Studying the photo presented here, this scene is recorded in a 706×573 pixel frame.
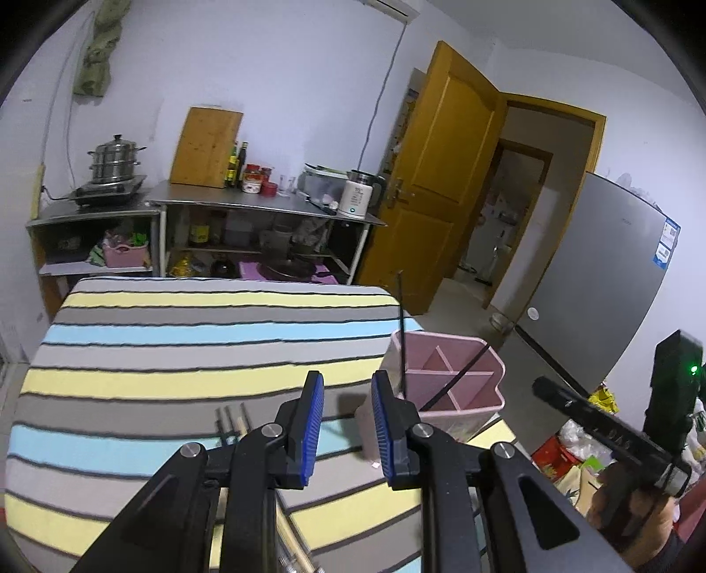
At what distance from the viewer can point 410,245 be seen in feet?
5.635

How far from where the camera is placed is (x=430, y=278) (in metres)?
2.030

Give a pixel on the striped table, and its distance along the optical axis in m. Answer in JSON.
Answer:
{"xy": [176, 352], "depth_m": 0.330}

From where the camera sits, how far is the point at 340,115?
4.390 feet

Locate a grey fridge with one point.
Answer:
(608, 282)

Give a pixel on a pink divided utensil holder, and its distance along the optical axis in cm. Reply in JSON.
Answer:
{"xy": [474, 392], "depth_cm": 31.4}

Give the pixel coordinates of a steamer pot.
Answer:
(115, 160)

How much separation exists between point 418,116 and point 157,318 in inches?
59.93

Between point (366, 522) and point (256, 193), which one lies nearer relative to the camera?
point (366, 522)

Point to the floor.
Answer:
(507, 371)

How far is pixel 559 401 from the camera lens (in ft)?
0.507

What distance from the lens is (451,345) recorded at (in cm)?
32.4

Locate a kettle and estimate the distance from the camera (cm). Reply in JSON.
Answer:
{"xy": [357, 198], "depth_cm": 124.8}

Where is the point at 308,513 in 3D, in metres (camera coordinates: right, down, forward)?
(-0.041, 0.207, 0.212)

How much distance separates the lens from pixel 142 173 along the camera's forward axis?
1005 mm

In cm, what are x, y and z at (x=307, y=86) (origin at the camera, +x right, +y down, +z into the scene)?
(-24.0, -126.2, 115.0)

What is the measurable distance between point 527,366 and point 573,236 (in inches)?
22.94

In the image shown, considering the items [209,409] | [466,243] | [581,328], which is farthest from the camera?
[466,243]

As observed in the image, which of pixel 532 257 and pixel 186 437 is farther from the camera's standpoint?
pixel 532 257

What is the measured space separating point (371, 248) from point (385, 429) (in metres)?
1.548

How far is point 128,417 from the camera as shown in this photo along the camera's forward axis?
218mm

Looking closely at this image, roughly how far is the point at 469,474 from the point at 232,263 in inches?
62.30

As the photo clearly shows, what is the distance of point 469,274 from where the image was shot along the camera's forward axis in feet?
11.636
